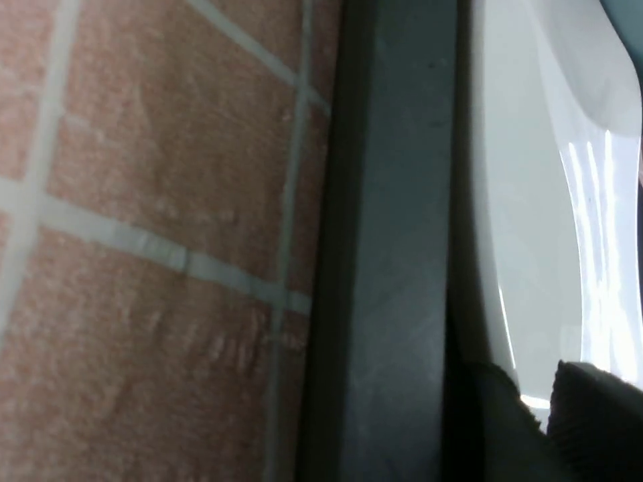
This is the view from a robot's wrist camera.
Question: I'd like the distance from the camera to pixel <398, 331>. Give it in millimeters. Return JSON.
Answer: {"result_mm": 90}

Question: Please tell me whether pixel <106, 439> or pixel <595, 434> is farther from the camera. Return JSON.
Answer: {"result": "pixel <595, 434>"}

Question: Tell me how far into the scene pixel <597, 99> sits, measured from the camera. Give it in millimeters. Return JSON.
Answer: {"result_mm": 259}

